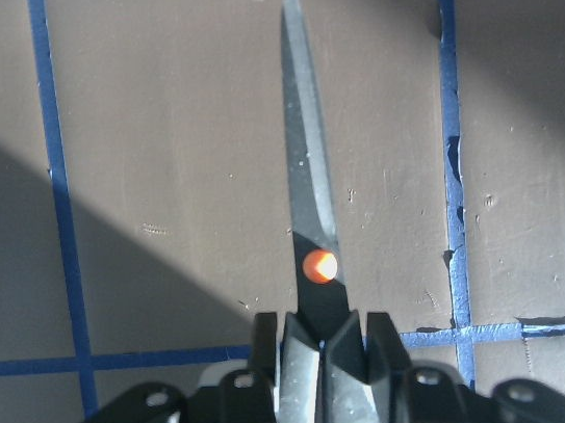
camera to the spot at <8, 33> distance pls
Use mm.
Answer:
292
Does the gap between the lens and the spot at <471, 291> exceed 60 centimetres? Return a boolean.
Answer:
False
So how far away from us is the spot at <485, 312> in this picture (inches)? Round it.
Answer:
11
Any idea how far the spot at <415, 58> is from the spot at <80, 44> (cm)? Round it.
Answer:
20
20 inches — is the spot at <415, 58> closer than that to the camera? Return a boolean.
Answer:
True
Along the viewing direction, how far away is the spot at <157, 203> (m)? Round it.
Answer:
0.30
